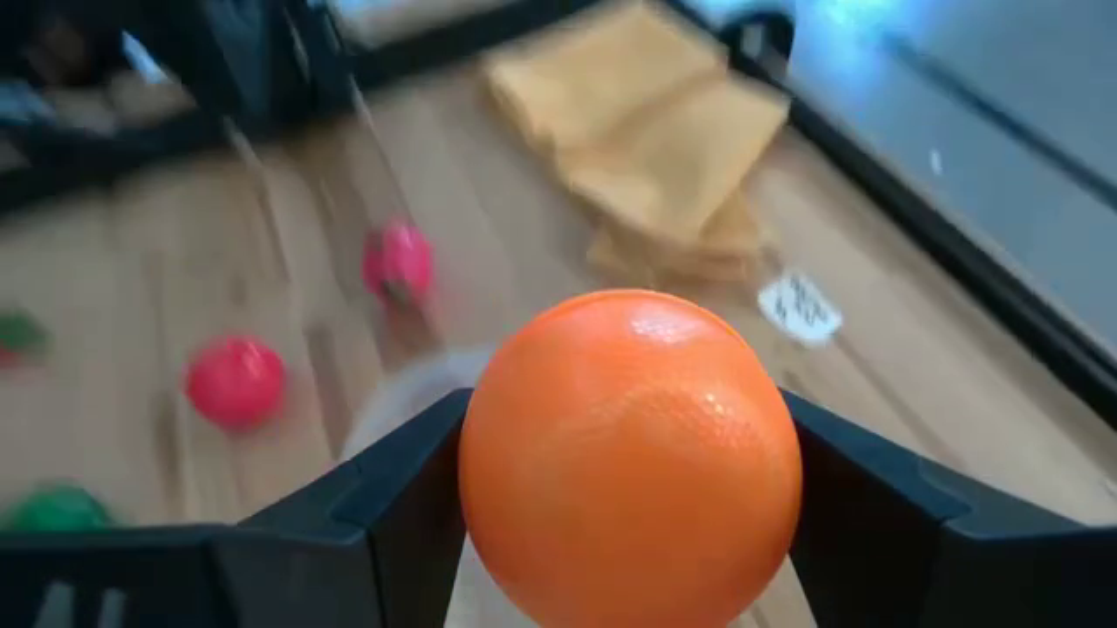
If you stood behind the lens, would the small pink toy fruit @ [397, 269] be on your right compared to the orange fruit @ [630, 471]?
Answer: no
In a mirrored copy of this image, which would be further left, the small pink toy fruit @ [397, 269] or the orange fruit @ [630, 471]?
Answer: the orange fruit
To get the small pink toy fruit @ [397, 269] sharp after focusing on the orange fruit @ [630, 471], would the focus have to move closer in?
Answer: no
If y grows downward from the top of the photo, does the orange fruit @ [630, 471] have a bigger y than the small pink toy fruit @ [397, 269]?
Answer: yes
